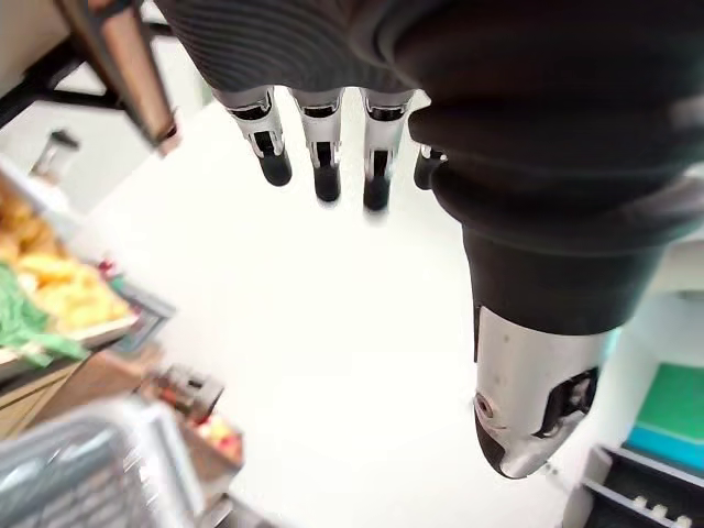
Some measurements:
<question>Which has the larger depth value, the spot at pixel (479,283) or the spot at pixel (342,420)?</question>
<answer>the spot at pixel (342,420)</answer>
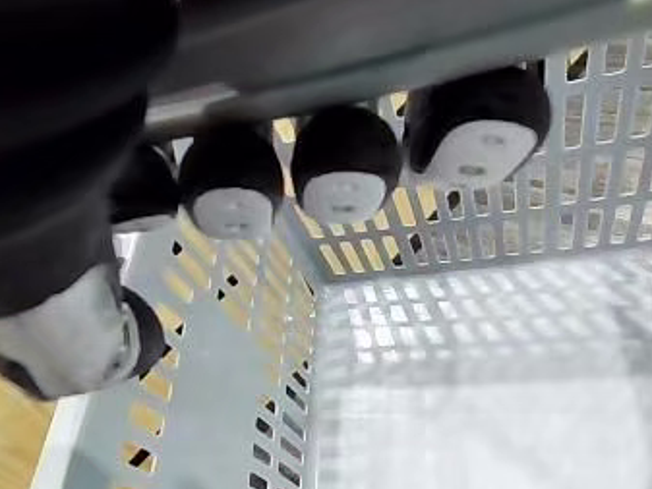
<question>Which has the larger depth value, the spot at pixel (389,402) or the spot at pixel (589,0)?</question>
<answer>the spot at pixel (389,402)</answer>
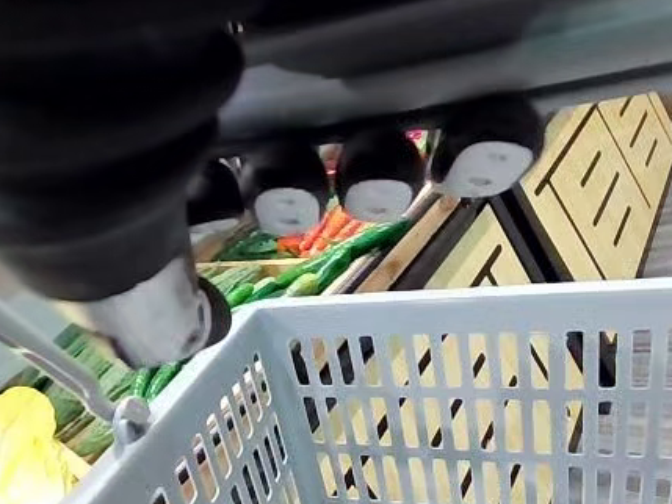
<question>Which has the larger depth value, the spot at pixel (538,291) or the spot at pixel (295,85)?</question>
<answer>the spot at pixel (538,291)</answer>
